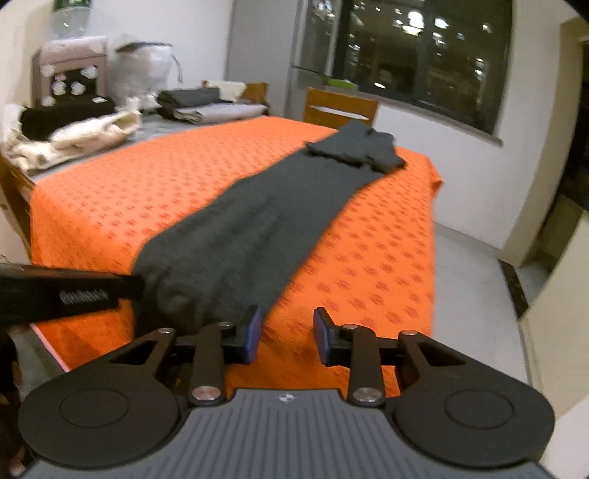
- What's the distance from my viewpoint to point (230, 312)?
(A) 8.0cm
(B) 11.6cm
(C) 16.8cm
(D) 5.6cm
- (C)
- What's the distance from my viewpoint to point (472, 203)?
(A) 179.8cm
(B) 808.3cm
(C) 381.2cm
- (A)
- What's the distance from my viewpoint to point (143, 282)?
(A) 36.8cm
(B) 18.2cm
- (B)
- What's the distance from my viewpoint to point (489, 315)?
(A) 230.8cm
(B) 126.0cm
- (B)
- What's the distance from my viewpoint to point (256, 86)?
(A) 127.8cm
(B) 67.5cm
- (A)
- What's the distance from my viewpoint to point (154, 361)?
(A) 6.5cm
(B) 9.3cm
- (A)
